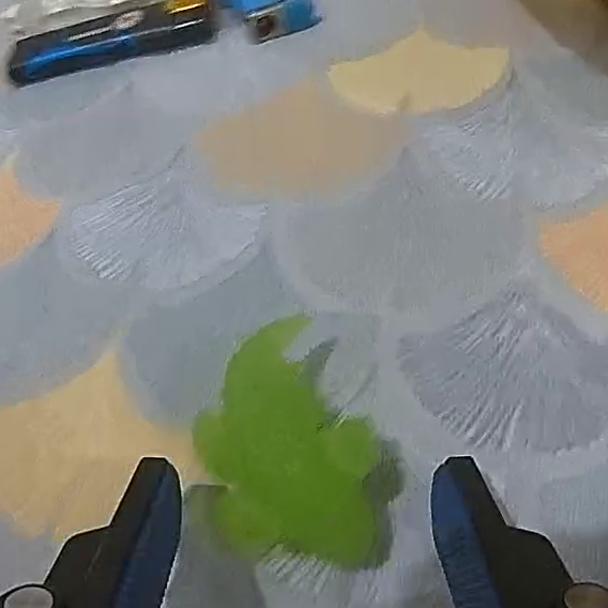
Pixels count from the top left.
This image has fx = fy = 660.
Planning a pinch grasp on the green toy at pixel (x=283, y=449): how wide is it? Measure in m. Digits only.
0.036

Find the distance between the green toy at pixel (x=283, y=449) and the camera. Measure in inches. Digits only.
5.2

